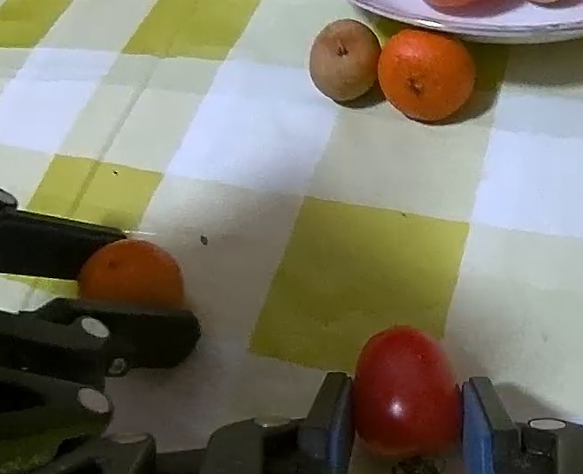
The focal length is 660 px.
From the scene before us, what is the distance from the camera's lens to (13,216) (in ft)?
0.574

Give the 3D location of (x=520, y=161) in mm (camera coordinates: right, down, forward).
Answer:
(76, -26, 211)

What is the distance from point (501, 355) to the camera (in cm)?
18.0

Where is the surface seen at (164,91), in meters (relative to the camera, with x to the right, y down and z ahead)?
(-0.054, -0.060, 0.270)

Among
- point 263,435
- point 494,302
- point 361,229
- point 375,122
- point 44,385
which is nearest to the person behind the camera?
point 263,435

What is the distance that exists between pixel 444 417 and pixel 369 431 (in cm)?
1.7

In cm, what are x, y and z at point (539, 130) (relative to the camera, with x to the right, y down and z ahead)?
(8.5, -3.7, 21.5)

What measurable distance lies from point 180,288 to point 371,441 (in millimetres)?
81

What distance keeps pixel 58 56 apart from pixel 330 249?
18.2 cm

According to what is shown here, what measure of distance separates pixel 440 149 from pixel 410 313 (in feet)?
0.203

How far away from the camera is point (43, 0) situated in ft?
1.100

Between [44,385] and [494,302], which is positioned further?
[494,302]

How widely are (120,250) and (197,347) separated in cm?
4.0

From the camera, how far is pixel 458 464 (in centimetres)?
16.7

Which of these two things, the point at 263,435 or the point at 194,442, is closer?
the point at 263,435

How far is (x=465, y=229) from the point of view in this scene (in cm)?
20.4

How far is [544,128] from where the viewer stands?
0.704 feet

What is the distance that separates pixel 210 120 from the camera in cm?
25.5

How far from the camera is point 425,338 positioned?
146mm

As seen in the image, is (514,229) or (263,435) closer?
(263,435)

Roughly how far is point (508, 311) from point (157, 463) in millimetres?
126

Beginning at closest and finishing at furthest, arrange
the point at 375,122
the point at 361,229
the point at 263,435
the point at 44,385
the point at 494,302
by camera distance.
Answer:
1. the point at 263,435
2. the point at 44,385
3. the point at 494,302
4. the point at 361,229
5. the point at 375,122

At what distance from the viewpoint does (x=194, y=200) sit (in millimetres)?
236
